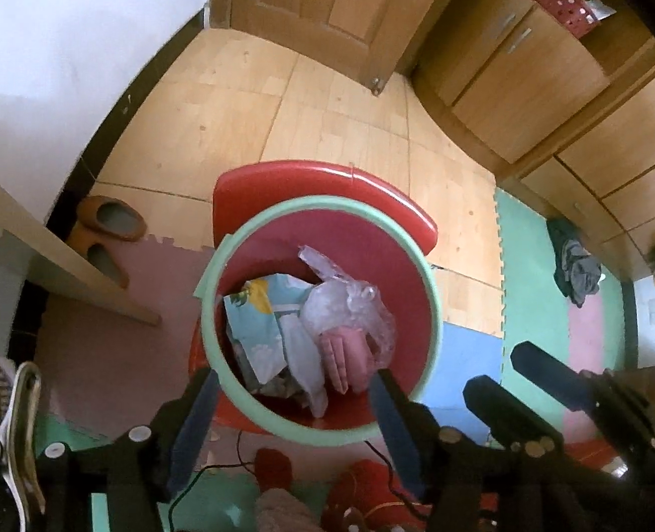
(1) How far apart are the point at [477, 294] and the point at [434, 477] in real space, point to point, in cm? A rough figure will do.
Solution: That's roughly 103 cm.
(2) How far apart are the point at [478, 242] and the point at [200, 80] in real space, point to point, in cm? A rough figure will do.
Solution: That's roughly 119 cm.
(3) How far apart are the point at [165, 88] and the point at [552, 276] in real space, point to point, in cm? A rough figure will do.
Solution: That's roughly 177 cm.
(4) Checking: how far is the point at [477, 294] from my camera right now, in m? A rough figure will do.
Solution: Around 0.97 m.
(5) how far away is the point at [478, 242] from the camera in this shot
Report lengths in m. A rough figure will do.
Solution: Somewhere near 1.04 m.
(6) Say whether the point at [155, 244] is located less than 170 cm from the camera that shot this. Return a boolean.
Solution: true
